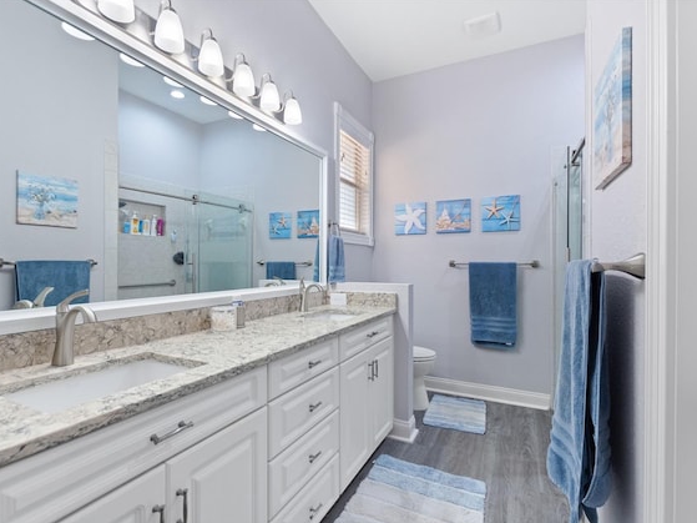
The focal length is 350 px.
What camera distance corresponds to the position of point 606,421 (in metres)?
0.81

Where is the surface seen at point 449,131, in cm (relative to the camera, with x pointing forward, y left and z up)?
(310, -88, 114)

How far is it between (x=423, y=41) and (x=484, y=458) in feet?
9.73

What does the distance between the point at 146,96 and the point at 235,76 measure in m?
0.45

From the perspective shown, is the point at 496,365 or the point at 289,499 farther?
the point at 496,365

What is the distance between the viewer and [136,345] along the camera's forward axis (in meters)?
1.26

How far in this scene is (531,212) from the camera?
2.81m

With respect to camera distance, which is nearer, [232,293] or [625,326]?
[625,326]

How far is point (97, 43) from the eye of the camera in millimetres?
1222

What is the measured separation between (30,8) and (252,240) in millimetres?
1271

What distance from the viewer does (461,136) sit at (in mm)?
3056

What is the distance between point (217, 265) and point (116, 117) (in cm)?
77

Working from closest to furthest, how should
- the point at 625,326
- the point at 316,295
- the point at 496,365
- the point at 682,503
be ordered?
the point at 682,503 → the point at 625,326 → the point at 316,295 → the point at 496,365

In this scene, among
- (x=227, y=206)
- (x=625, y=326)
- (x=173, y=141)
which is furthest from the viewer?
(x=227, y=206)

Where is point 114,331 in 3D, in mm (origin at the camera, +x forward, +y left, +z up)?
(1200, 807, -240)

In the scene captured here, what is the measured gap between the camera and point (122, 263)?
1341mm

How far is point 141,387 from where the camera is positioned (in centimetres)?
83

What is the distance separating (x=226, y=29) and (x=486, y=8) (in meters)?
1.79

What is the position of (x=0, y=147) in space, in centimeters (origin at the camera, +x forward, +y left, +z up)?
(100, 100, 33)

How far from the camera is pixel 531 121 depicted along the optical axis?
9.24ft

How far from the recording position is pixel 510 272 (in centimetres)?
282

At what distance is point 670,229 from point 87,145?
1.61m

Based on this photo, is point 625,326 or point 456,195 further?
point 456,195
